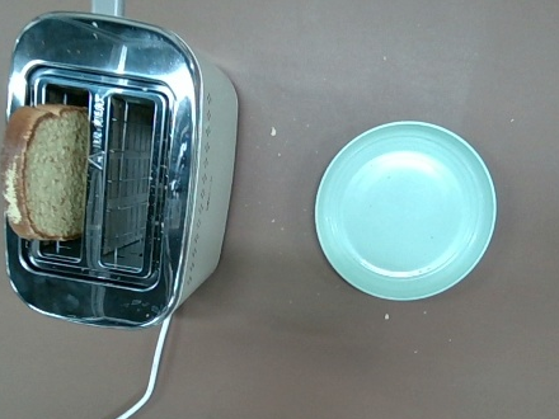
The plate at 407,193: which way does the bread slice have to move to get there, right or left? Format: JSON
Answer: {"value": "right"}
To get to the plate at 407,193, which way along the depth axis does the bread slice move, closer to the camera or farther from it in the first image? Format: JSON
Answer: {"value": "farther"}
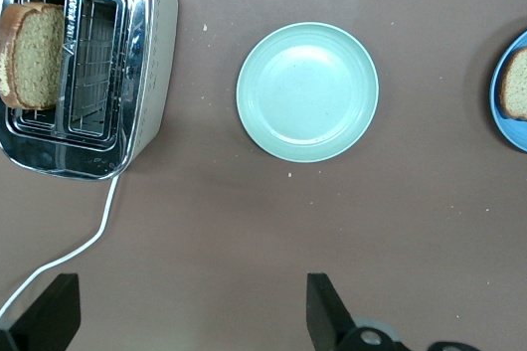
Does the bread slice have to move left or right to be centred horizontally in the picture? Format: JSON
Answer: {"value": "right"}
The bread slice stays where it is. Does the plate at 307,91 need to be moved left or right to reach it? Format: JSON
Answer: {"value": "left"}
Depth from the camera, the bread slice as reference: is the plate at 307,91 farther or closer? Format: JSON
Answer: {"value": "farther"}
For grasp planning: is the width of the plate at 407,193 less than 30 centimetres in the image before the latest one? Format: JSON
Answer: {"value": true}
